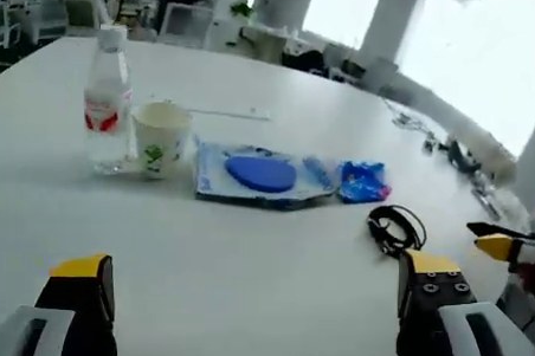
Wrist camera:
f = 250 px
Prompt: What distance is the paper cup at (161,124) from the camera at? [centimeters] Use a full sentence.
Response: The paper cup at (161,124) is at a depth of 28.0 centimeters.

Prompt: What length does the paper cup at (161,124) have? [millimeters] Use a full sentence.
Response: The true length of the paper cup at (161,124), not its pixel size, is 90 millimeters.

